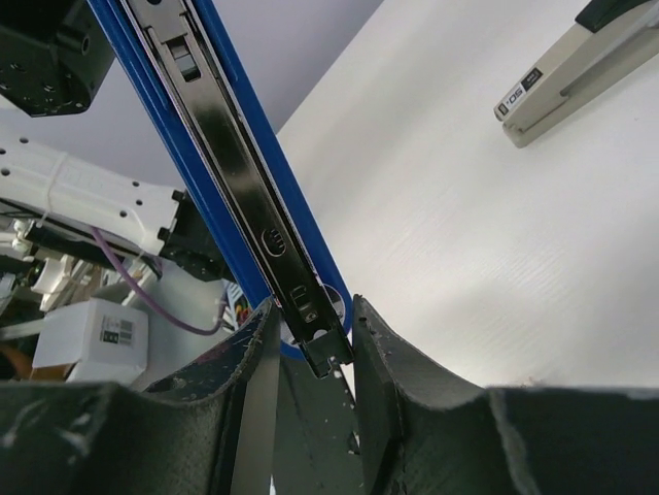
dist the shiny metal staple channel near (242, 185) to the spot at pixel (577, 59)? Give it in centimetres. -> around 29.5 centimetres
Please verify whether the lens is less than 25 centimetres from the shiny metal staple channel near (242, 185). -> yes
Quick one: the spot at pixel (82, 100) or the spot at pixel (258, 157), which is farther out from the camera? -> the spot at pixel (82, 100)
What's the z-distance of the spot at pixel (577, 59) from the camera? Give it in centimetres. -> around 29.4 centimetres
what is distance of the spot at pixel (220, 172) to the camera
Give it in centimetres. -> around 12.3 centimetres
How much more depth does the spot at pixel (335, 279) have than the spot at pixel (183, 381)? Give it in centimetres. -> around 7.4 centimetres
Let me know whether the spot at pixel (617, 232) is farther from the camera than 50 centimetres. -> no
